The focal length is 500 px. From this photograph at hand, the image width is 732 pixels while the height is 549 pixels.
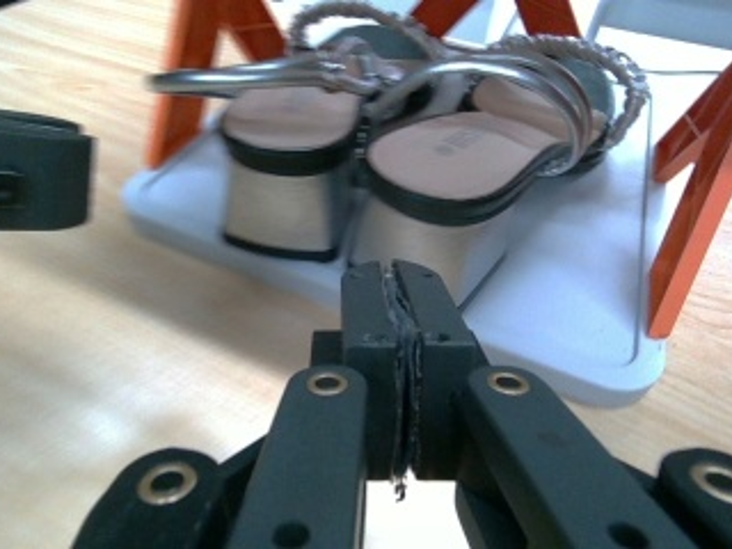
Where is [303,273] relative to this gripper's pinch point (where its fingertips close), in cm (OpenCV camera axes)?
(-3.0, -0.7, 8.9)

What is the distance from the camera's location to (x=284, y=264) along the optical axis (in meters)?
0.205

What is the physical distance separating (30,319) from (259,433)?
10.7 cm

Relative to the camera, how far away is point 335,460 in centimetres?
5.6

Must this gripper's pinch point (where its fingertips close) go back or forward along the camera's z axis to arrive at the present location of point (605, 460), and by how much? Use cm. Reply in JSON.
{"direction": "back", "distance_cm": 5.7}

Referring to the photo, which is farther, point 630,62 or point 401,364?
point 630,62

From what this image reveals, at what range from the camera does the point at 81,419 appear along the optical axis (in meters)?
0.165

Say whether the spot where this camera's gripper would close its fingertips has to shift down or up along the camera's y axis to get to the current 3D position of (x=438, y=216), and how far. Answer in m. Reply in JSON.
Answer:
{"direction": "up", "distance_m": 0.025}

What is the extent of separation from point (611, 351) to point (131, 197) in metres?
0.215

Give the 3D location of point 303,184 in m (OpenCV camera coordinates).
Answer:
(-0.023, -0.033, 0.180)

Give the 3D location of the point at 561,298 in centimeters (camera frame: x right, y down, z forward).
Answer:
(7.8, 1.0, 20.3)

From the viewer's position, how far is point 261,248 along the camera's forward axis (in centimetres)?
20.4

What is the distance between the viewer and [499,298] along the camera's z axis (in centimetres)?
20.1

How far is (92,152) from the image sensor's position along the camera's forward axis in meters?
0.122

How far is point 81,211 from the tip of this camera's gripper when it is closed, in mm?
80

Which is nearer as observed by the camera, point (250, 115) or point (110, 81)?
point (250, 115)

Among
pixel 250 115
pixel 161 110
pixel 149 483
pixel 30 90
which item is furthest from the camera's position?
pixel 30 90

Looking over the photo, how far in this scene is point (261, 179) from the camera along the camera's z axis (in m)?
0.180

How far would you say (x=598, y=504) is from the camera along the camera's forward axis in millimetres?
50

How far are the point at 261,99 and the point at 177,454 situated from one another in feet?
0.513

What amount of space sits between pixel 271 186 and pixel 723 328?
0.192 meters

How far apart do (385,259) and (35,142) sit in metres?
0.116

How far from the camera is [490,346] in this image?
184mm

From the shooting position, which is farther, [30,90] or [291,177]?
[30,90]

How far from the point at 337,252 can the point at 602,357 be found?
10.8 centimetres

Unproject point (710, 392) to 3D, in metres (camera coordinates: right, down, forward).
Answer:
(0.127, 0.043, 0.188)

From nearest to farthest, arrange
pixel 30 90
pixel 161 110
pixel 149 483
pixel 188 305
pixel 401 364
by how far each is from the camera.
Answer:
pixel 149 483 < pixel 401 364 < pixel 188 305 < pixel 161 110 < pixel 30 90
